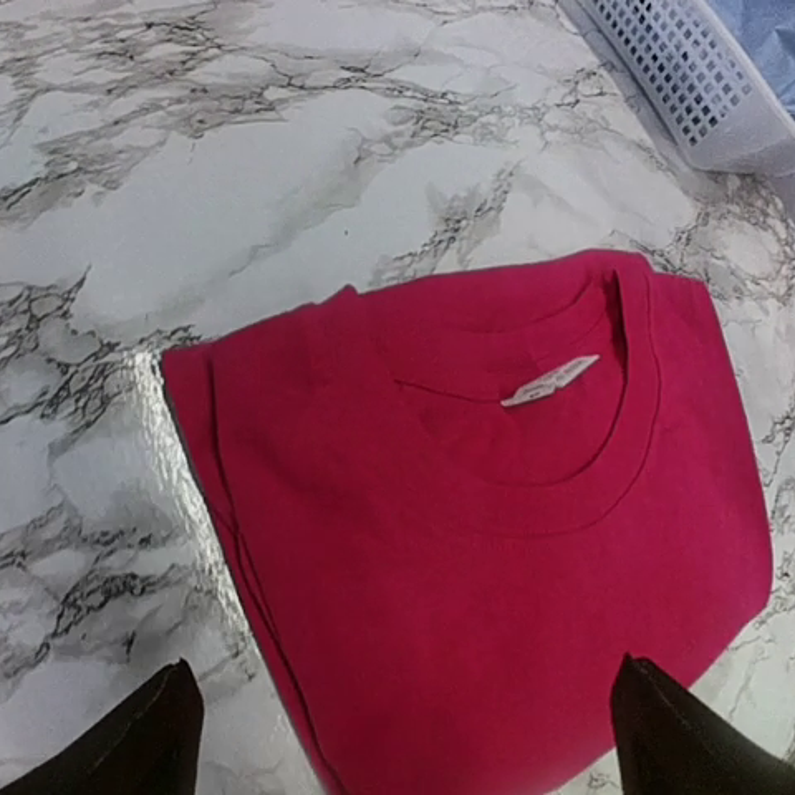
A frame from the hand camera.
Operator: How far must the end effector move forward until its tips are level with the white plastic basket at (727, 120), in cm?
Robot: 30.8 cm
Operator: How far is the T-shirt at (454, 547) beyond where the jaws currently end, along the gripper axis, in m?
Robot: 0.100 m
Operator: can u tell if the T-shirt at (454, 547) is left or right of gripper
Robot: Right
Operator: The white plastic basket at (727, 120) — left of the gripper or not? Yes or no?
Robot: No
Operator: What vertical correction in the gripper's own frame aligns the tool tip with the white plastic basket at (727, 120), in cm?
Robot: Up 14.2 cm
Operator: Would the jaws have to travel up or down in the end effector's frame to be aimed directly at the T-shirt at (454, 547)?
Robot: Down
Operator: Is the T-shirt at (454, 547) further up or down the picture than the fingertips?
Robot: Up
